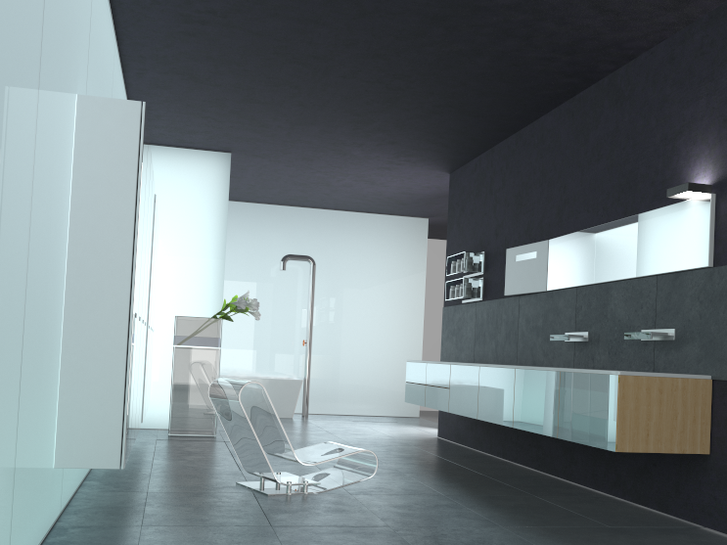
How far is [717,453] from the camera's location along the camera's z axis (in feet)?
19.5

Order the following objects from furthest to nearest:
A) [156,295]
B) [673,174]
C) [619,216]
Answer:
[156,295], [619,216], [673,174]

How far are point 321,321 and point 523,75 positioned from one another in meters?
8.49

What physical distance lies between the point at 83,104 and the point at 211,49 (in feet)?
9.48

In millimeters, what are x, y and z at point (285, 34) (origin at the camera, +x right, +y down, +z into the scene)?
(-660, -2006, 7502)

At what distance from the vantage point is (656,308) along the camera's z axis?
270 inches

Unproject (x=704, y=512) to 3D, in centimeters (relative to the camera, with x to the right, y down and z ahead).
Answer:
(243, 170, 602)

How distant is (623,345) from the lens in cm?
731

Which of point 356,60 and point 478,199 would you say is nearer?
point 356,60

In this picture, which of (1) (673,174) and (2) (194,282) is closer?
(1) (673,174)

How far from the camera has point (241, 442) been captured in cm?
685

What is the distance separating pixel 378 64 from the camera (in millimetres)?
8097

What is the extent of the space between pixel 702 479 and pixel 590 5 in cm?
358

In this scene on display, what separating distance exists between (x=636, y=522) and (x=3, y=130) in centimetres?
496

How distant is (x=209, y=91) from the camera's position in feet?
30.3

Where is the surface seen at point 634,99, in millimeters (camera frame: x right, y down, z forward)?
(2336, -1488, 7530)

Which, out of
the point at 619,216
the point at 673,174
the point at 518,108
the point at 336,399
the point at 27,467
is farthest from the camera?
the point at 336,399

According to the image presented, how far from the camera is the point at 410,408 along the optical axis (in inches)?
635

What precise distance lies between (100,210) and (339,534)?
2.43 m

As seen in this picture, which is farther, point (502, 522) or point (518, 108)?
point (518, 108)

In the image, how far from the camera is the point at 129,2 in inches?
276

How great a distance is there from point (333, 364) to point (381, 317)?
49.4 inches

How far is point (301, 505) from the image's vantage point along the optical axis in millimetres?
6200
